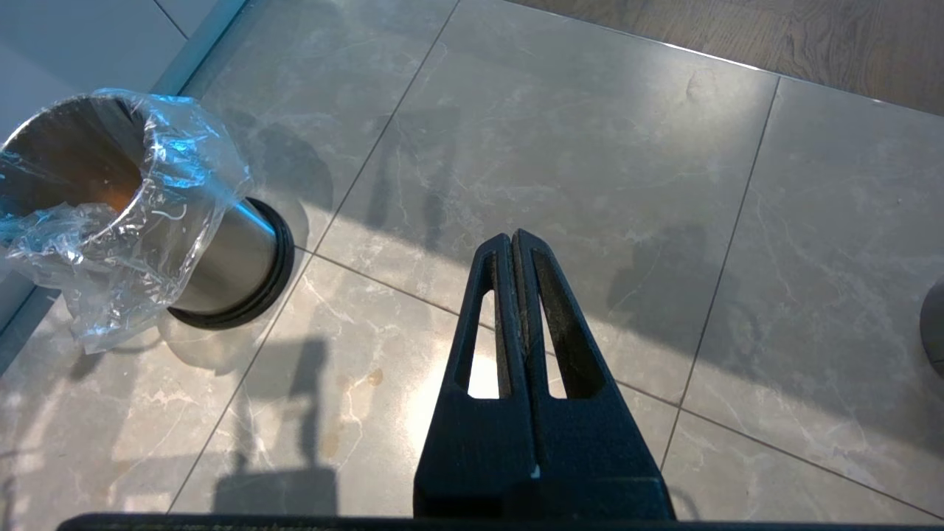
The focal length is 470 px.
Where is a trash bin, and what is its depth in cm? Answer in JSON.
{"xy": [136, 231], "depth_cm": 46.6}
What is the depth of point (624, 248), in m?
0.69
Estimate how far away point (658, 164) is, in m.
0.72
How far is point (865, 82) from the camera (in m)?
0.74
